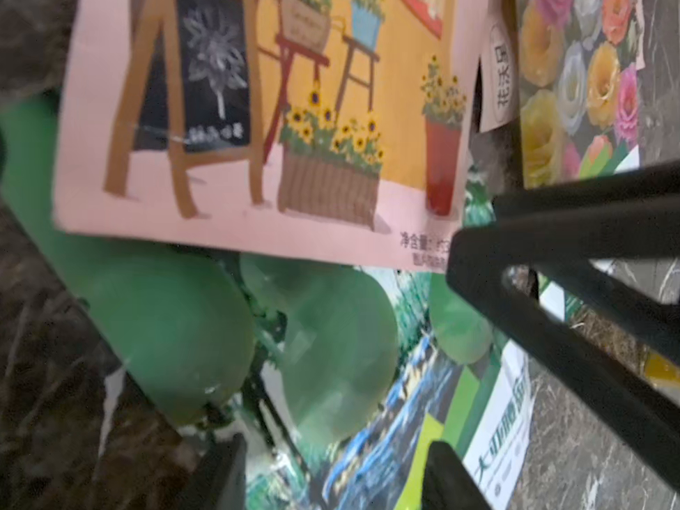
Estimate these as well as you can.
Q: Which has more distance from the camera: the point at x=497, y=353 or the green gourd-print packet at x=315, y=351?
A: The point at x=497, y=353
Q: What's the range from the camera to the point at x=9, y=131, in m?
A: Approx. 0.069m
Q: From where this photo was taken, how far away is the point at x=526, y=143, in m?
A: Approx. 0.171m
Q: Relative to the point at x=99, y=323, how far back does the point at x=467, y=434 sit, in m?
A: Approx. 0.084m
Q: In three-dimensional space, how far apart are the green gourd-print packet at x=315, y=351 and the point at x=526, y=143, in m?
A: Approx. 0.112m
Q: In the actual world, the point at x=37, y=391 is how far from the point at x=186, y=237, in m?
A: Approx. 0.032m
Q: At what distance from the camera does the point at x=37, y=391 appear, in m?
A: Approx. 0.077m
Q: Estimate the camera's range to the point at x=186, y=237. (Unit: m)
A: Approx. 0.083m
